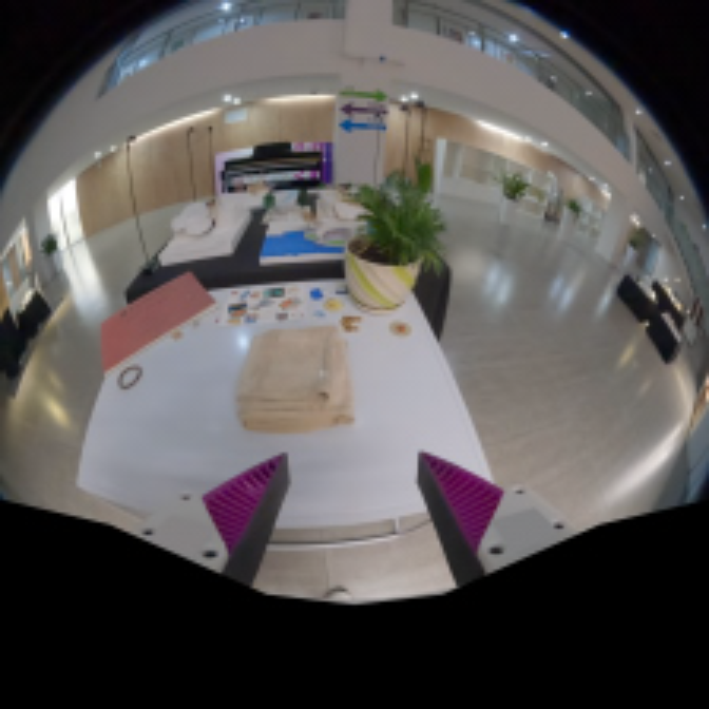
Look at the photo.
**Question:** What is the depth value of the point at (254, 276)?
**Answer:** 33.0 in

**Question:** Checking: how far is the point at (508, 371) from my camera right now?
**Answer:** 65.4 in

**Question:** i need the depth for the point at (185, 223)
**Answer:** 34.3 in

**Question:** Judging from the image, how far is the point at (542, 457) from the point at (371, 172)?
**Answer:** 137.4 in

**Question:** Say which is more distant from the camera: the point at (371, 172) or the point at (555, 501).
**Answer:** the point at (371, 172)

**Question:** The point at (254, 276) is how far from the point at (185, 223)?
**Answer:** 18.1 in

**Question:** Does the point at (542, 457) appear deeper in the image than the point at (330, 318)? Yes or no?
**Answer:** yes

